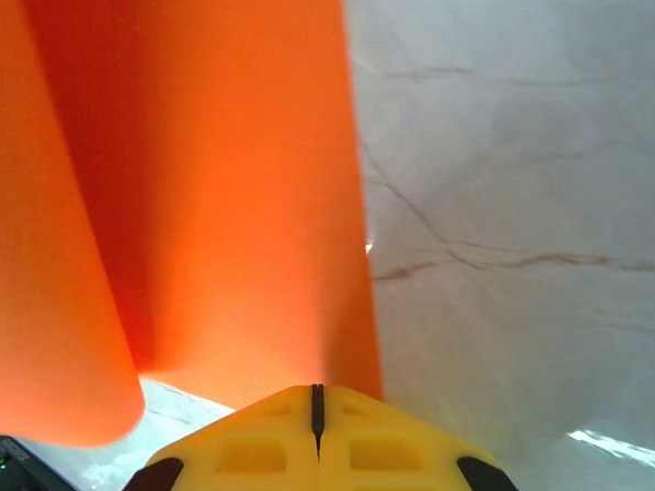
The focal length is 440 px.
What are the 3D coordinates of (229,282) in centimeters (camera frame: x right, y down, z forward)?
(-2.2, 0.8, 9.6)

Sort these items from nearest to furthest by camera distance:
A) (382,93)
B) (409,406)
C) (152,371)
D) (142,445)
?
(382,93) → (409,406) → (152,371) → (142,445)

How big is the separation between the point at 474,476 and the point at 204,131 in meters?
0.070

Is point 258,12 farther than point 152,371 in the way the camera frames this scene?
No

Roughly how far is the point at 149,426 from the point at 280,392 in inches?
4.66

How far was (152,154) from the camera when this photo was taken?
0.089 metres

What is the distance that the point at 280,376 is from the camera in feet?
0.338

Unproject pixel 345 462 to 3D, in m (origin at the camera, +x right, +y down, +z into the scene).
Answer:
(0.003, 0.031, 0.063)

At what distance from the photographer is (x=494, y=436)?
7.7 centimetres

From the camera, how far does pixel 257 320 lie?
97 millimetres

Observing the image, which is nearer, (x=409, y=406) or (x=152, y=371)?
(x=409, y=406)

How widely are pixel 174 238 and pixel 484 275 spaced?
6.8 cm

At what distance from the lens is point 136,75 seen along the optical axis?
0.266 ft

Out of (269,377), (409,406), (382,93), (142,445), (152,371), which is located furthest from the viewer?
(142,445)

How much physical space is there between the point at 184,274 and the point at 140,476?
5.2cm

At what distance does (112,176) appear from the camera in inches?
3.95

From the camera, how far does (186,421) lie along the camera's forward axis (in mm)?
150

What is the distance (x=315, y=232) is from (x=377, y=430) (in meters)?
0.035

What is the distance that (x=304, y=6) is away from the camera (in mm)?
59

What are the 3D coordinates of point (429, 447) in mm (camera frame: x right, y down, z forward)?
(15, 31, 66)

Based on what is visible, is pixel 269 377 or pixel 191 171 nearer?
pixel 191 171

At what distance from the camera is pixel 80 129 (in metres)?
0.098
